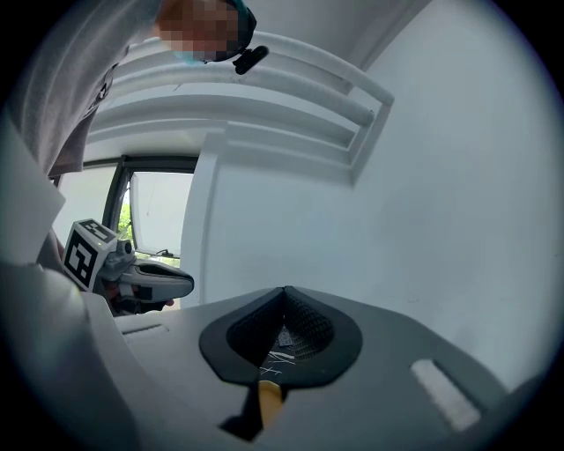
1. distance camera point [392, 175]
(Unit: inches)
22.6
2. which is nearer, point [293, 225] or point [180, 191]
point [293, 225]
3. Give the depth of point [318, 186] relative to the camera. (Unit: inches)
32.0
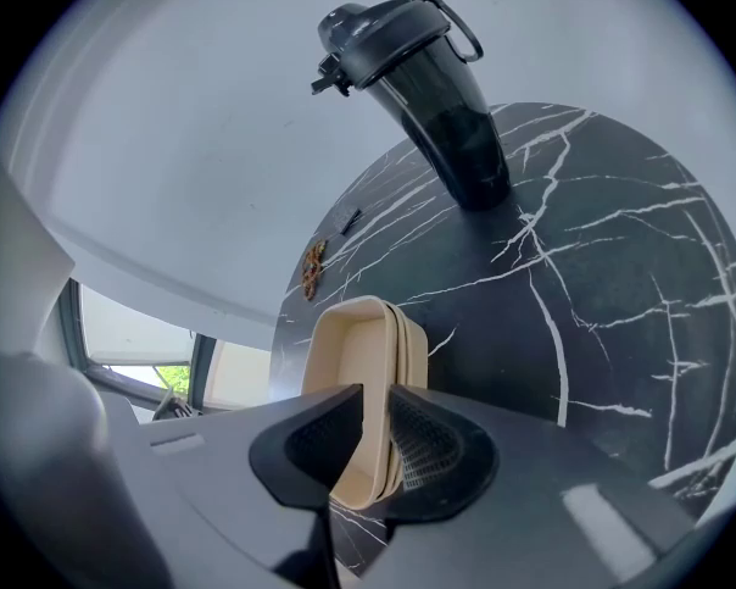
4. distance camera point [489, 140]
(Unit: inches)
4.5
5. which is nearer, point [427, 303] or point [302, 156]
point [427, 303]
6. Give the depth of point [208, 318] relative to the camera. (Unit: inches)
18.0
